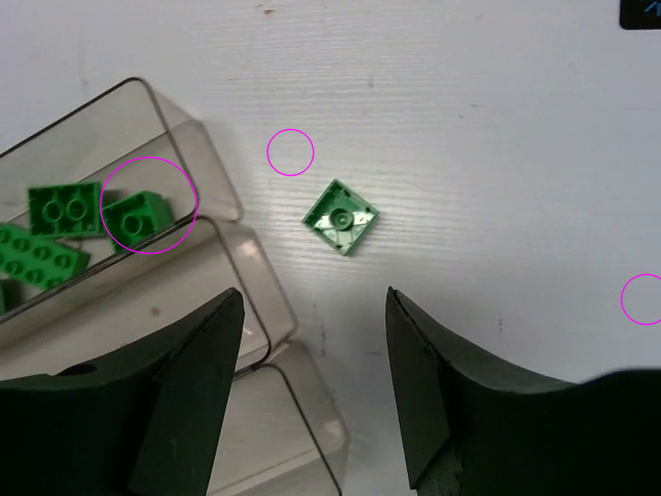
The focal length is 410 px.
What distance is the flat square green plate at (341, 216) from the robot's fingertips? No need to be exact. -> Roughly 91 mm
